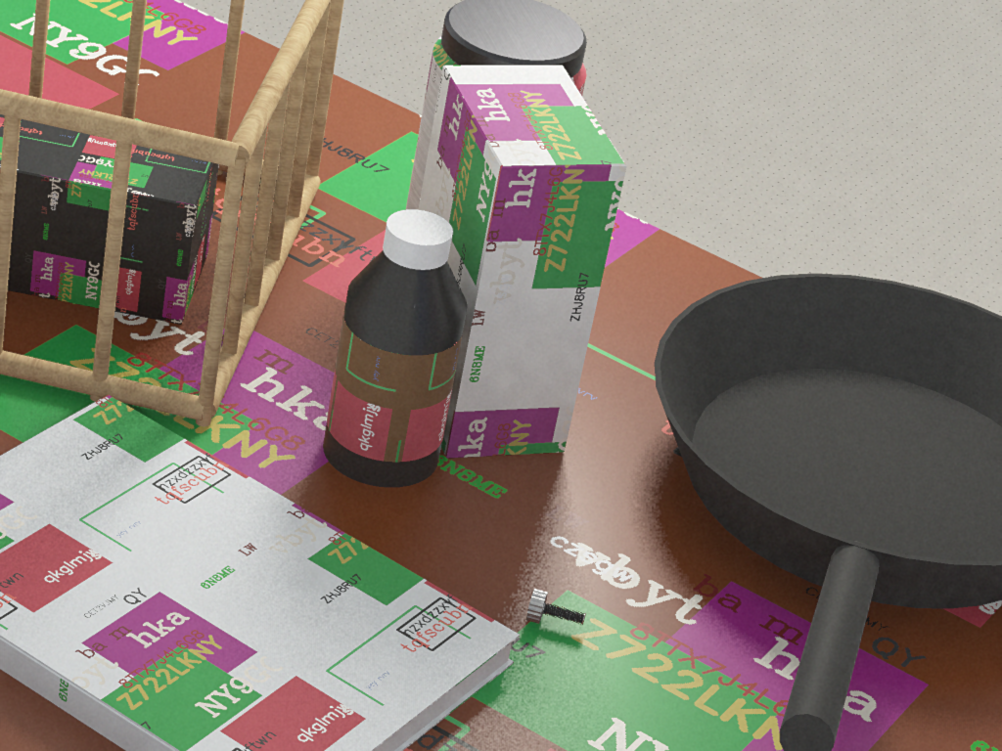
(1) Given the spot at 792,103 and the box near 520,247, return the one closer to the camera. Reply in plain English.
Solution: The box near 520,247 is closer.
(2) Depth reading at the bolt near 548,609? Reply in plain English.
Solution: 4.1 ft or so.
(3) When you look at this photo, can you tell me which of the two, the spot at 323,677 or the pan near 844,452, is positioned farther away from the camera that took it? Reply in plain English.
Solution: That would be the pan near 844,452.
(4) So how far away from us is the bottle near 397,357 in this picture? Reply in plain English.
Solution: It's roughly 4.2 ft from the lens.
